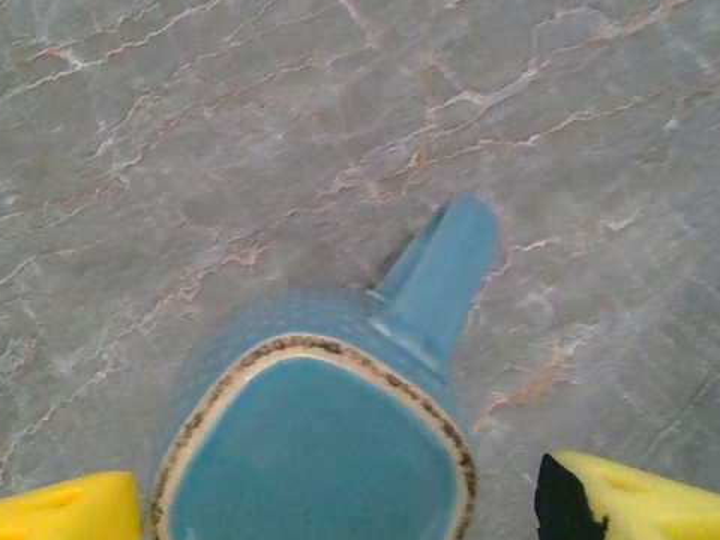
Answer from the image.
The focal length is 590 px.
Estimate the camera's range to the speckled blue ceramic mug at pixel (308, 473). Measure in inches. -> Approx. 4in
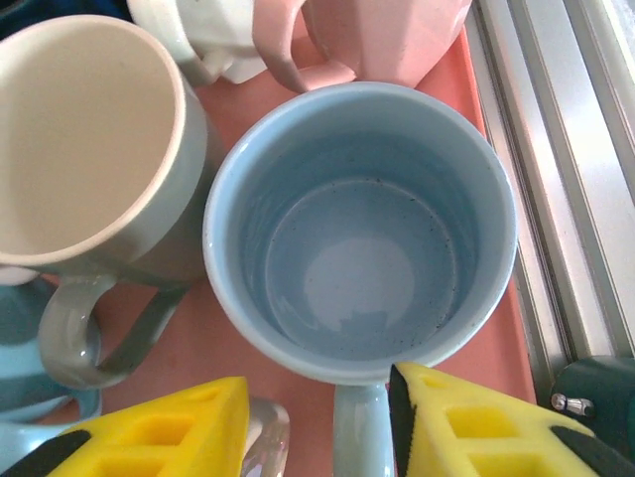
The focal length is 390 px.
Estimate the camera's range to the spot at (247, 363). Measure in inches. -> Approx. 7in
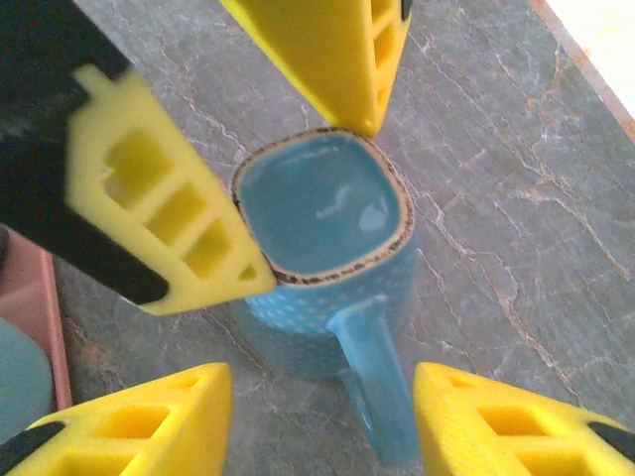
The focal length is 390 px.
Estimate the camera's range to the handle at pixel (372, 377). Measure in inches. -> Approx. 5in
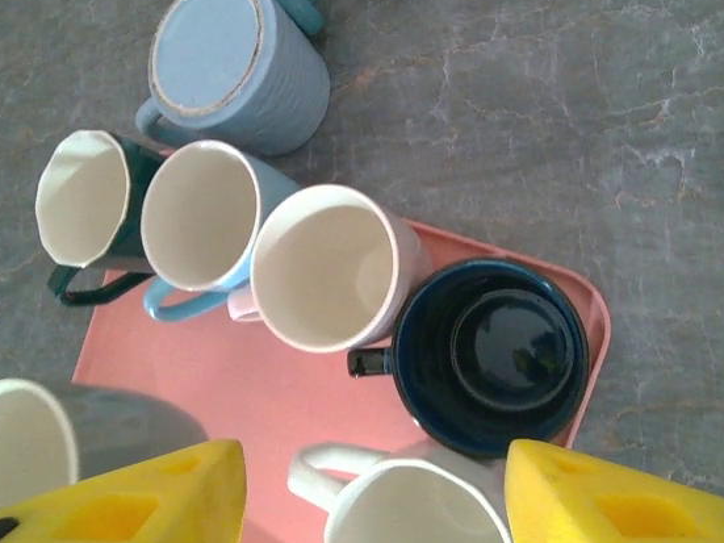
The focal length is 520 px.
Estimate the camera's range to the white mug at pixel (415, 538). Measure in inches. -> Approx. 10in
